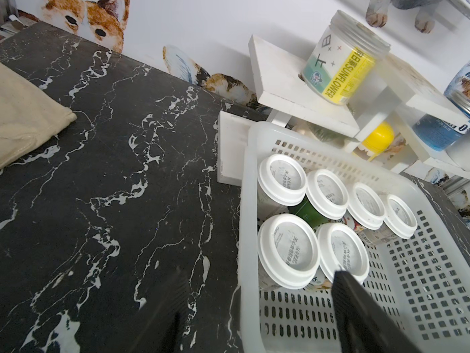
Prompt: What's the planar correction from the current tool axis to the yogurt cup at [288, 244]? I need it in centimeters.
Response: In the tool frame, pointing the fingers straight at the yogurt cup at [288, 244] calls for a shift of 2.7 centimeters right and 9.8 centimeters down.

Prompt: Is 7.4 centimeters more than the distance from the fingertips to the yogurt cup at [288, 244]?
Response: no

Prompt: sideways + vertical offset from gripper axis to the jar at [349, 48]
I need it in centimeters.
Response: In the end effector's frame, pointing the fingers straight at the jar at [349, 48] calls for a shift of 10.6 centimeters right and 7.1 centimeters up.

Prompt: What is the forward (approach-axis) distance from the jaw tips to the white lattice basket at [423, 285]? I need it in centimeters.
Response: Roughly 16.4 centimeters ahead of the tips.

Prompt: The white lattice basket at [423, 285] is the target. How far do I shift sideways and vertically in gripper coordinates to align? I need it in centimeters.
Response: The gripper should go 24.8 centimeters right and 23.8 centimeters down.

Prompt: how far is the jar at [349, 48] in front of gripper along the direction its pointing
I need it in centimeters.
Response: The jar at [349, 48] is 23.8 centimeters ahead.

